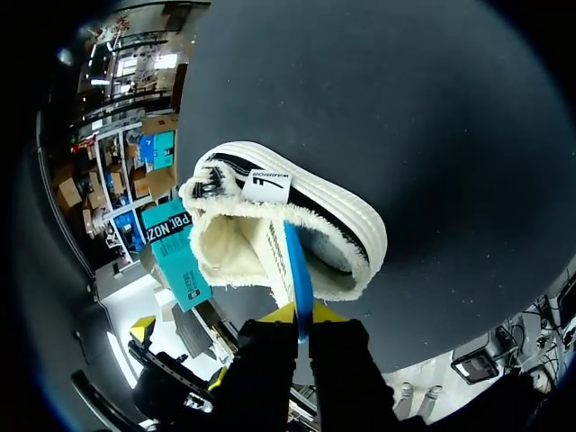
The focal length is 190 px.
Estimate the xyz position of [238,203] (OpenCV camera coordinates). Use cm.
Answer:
(-4.0, -1.7, 11.8)

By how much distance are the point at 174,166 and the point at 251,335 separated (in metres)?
1.640

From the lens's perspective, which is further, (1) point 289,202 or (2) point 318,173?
(2) point 318,173

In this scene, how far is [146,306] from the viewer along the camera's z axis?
2.389 meters

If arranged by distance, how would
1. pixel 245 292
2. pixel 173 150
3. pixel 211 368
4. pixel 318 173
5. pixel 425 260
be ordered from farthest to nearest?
pixel 211 368 → pixel 173 150 → pixel 245 292 → pixel 318 173 → pixel 425 260

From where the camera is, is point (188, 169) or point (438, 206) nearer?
point (438, 206)

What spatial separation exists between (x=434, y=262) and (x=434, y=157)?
0.254ft

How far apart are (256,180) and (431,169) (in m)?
0.126

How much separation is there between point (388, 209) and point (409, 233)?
2.5 cm

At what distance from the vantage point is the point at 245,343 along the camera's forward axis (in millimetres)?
62

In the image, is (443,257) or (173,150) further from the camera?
(173,150)

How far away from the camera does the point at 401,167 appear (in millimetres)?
112

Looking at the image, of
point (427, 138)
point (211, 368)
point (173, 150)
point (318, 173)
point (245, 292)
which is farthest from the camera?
point (211, 368)

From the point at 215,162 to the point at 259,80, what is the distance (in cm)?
10.6

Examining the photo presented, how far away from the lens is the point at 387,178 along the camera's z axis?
0.122 meters

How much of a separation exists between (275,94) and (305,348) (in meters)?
0.393

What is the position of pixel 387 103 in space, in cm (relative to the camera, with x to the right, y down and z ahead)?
(6.0, -8.7, 9.8)

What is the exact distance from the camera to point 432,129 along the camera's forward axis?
0.284ft

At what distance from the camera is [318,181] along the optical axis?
0.154m

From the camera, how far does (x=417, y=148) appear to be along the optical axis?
100 millimetres

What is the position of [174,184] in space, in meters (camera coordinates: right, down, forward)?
(-1.071, -0.385, 1.317)

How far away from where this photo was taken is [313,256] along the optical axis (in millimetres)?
150

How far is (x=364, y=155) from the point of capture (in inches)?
5.00
